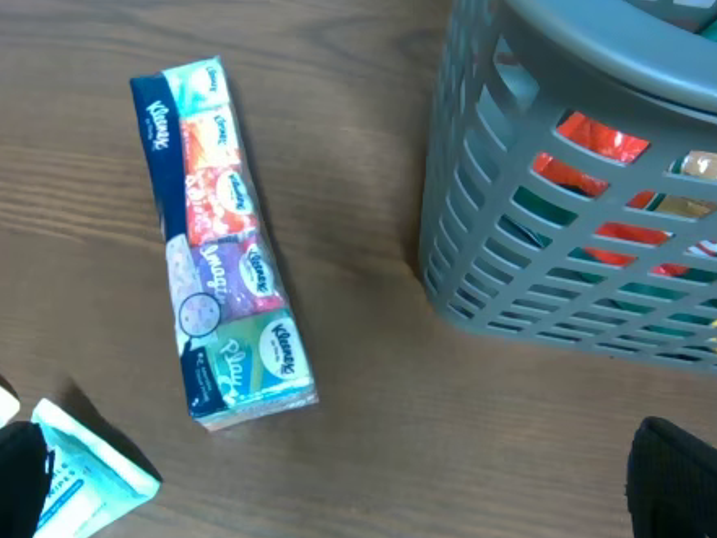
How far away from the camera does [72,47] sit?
1.514ft

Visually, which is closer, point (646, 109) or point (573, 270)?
point (646, 109)

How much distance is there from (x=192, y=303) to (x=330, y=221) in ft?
0.468

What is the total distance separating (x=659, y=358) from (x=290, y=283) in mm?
262

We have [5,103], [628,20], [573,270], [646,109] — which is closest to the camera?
[628,20]

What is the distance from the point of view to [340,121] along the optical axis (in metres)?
0.460

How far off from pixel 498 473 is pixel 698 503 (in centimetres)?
28.9

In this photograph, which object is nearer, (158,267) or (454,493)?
(454,493)

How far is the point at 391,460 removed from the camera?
0.343 metres

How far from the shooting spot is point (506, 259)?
273 millimetres

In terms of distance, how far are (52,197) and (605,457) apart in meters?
0.441

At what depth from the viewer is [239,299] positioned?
1.030 feet

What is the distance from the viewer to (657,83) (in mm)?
139

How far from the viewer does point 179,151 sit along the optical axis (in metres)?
0.352

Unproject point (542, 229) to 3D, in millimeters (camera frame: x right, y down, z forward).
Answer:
(78, -17, 237)

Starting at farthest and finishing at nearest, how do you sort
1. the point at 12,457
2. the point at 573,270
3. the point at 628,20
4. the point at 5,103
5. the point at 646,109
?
the point at 5,103 > the point at 573,270 > the point at 646,109 > the point at 628,20 > the point at 12,457

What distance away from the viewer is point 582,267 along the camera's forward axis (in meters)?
0.259

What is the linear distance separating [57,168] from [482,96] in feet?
1.152

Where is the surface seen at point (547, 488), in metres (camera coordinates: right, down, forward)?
(0.118, 0.139, 0.349)

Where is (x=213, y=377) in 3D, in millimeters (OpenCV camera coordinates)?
(-83, 63, 296)

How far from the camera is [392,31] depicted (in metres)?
0.516

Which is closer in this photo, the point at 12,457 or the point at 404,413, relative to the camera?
the point at 12,457

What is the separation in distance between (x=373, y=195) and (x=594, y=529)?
0.892 feet
